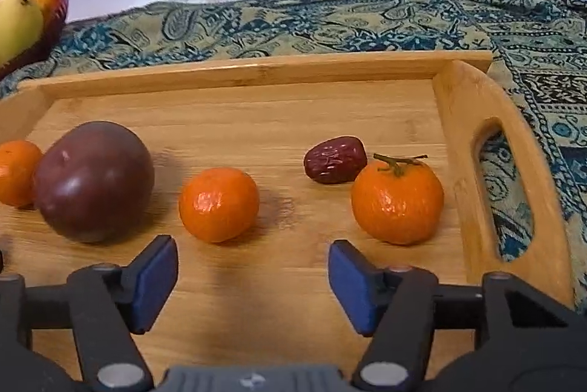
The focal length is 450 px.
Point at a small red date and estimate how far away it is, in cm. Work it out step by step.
Pixel: (338, 159)
Endpoints: (304, 167), (366, 154)
Span in the image = √((366 − 304)² + (167 − 154)²) = 63 px
True span ≈ 3.1 cm
Distance = focal length × true span ÷ span in the image = 450 × 3.1 ÷ 63 = 22.1 cm
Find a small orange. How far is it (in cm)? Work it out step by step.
Pixel: (221, 200)
Endpoints: (178, 205), (258, 205)
Span in the image = 258 − 178 = 80 px
True span ≈ 3.6 cm
Distance = focal length × true span ÷ span in the image = 450 × 3.6 ÷ 80 = 20.2 cm
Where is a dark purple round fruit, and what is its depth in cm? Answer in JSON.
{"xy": [96, 175], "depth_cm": 20.1}
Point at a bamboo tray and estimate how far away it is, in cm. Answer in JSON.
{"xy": [254, 298], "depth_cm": 17.9}
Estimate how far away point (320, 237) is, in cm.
19.8
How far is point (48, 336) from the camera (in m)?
0.16
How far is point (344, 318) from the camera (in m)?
0.16
